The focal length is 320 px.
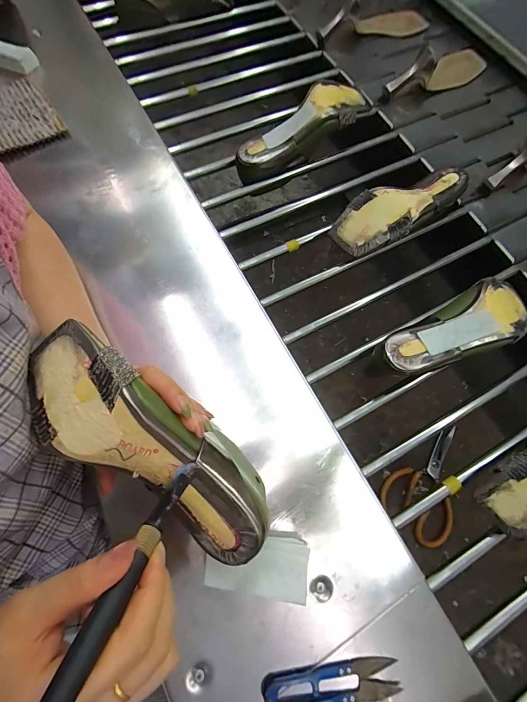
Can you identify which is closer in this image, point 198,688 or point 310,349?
point 198,688

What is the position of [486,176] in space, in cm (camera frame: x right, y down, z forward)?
(37.9, -29.7, 52.6)

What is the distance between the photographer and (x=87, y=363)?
22.6cm

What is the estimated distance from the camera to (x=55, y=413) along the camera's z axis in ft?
0.750

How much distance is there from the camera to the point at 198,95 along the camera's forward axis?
1.910 feet

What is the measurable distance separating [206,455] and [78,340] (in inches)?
5.06

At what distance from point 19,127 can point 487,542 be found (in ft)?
2.655

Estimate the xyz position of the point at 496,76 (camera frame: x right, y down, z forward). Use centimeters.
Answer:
(46.3, -54.6, 61.0)

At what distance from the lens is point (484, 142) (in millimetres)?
558

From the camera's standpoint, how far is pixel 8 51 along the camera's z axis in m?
0.479

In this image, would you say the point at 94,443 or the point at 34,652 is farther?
the point at 94,443

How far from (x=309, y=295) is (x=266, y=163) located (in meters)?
0.270

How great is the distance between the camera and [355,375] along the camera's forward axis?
0.595 m

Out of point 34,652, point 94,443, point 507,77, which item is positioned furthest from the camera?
point 507,77

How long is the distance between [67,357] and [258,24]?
75.6 cm

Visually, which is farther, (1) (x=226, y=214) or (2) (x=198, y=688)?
(1) (x=226, y=214)

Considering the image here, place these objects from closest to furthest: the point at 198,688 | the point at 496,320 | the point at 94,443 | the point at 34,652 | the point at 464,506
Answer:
1. the point at 34,652
2. the point at 94,443
3. the point at 198,688
4. the point at 496,320
5. the point at 464,506

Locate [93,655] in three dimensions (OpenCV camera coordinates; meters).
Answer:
(-0.079, 0.142, 0.151)

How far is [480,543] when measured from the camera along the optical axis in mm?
361

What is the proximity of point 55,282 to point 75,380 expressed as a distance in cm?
16.8

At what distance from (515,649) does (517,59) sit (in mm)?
1040

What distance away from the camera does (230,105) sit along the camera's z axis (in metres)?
0.564

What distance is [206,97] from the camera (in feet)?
1.941
